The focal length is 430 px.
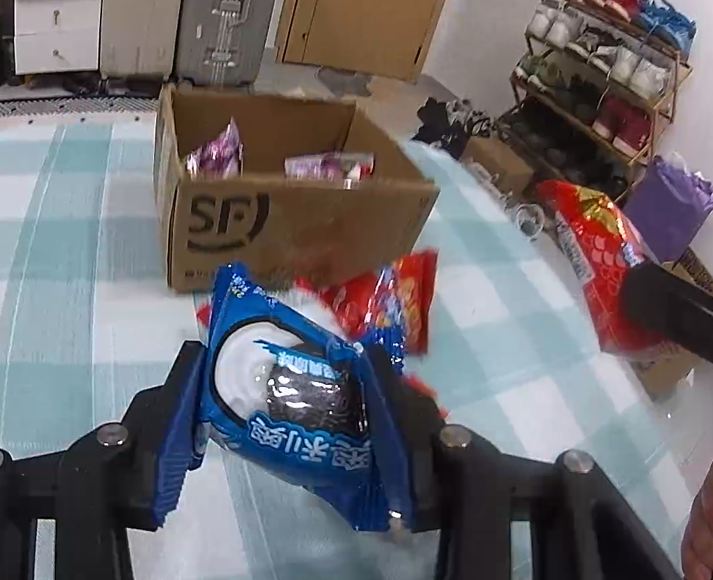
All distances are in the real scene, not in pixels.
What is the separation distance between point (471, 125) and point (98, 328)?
7.465 ft

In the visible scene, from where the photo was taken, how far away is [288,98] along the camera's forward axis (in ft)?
1.435

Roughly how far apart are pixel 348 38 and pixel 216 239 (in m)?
2.730

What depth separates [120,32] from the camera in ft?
4.476

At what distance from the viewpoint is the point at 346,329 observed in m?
0.349

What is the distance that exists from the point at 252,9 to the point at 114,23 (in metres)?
0.612

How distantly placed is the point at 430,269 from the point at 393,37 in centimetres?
288.1

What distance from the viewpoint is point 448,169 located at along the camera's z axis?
2.371 ft

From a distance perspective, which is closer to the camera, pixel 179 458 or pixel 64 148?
pixel 179 458

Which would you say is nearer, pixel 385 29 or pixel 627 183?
pixel 627 183

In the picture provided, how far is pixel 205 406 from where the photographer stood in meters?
0.095

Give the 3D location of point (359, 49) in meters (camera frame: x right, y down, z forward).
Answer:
(0.074, -1.641, 2.622)

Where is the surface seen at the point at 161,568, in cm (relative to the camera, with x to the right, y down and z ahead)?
(-11.2, 18.2, 20.8)

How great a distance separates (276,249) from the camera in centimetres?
36.6

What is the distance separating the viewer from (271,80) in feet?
7.088

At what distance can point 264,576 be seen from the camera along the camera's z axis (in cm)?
23.0

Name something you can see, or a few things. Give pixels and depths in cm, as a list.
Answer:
- checked table (19, 258): 31.1 cm
- blue cookie packet (296, 403): 10.1 cm
- open cardboard box (296, 224): 35.2 cm

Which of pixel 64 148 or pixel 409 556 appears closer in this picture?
pixel 409 556
